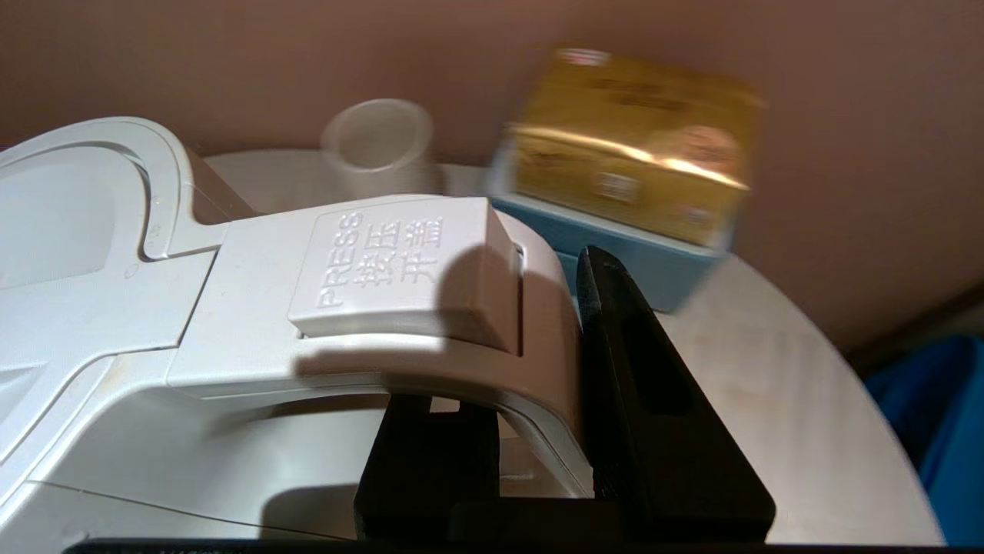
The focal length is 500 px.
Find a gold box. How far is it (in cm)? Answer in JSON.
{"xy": [633, 133], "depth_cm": 28.0}
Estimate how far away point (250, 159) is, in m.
0.498
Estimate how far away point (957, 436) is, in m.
0.478
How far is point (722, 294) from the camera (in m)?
0.399
